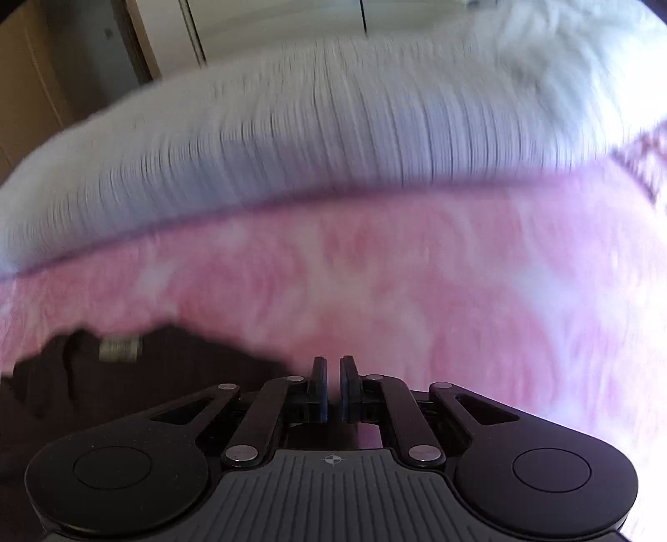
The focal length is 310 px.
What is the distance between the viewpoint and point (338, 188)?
312 mm

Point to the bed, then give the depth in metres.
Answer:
(333,146), 0.273 metres

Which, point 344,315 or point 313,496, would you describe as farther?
point 344,315

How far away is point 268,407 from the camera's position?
76mm

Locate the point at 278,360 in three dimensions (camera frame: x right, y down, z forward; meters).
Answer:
(-0.036, 0.050, 0.211)

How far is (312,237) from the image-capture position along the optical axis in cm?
27.9

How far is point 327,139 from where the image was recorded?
269mm

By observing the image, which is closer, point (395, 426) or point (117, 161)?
point (395, 426)

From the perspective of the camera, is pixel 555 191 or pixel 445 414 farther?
pixel 555 191

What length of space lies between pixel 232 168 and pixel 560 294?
1.052ft

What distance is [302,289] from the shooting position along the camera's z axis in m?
0.24

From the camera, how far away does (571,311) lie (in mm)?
181

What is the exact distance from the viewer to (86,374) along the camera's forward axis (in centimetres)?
21.6

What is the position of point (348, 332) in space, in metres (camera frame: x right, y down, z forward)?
(0.013, 0.030, 0.213)

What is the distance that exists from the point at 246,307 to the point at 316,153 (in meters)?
0.16

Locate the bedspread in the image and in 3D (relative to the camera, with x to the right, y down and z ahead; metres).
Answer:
(417, 292), at (0.063, 0.002, 0.219)

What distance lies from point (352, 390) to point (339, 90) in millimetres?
278

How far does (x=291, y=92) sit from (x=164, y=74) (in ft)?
5.66

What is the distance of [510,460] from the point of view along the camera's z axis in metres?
0.05
